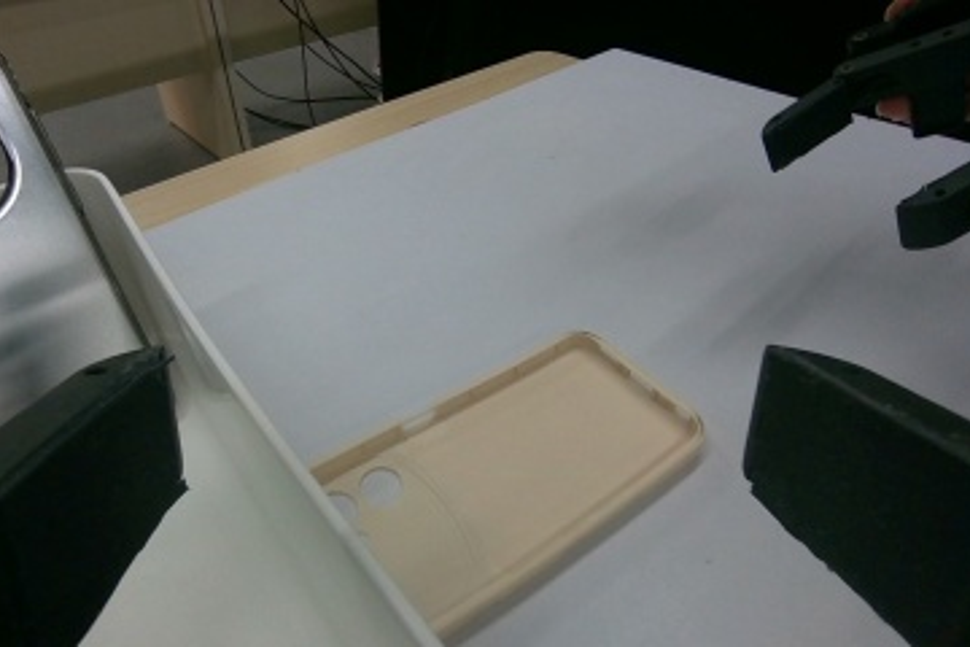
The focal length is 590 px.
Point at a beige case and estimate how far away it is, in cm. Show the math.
Pixel: (472, 491)
Opposite edges: (468, 391), (575, 546)
Size in the image = sqrt((575 - 468)**2 + (546 - 391)**2) = 188 px
Real size ~ 8.2 cm
Distance = focal length * real size / size in the image = 590 * 8.2 / 188 = 25.7 cm
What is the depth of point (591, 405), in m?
0.271
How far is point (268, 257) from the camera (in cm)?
36.1
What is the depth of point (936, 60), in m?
0.237
